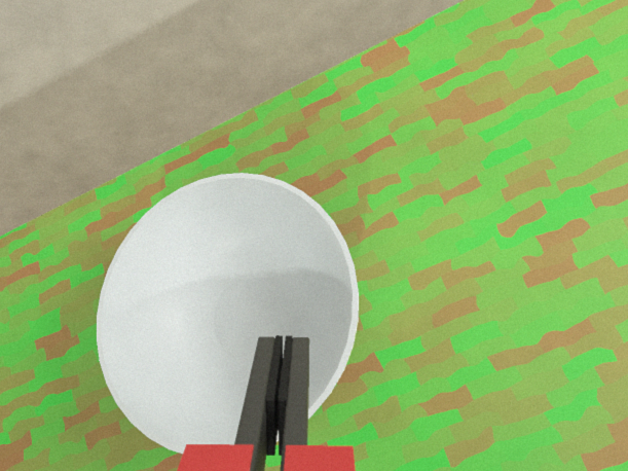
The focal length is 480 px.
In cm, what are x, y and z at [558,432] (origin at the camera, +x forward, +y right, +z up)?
(25.2, 12.9, -10.4)

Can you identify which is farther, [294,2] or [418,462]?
[294,2]

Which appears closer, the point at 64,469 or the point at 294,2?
the point at 64,469

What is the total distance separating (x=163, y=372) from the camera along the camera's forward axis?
292 mm

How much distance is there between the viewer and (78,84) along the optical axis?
0.74m

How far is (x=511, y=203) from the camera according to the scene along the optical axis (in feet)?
0.96

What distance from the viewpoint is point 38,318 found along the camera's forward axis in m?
0.36

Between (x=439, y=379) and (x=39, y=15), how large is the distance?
0.66m

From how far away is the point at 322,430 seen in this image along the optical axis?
28.4cm

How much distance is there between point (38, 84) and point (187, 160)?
0.49 meters

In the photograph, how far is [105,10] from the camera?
64.4cm

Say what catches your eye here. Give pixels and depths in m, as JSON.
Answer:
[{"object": "bowl", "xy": [219, 301], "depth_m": 0.320}]

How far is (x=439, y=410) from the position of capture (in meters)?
0.27

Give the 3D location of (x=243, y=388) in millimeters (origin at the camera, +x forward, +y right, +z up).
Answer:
(295, -43, -93)

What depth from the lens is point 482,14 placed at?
1.092ft

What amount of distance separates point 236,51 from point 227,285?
0.58 metres

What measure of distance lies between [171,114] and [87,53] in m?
0.19
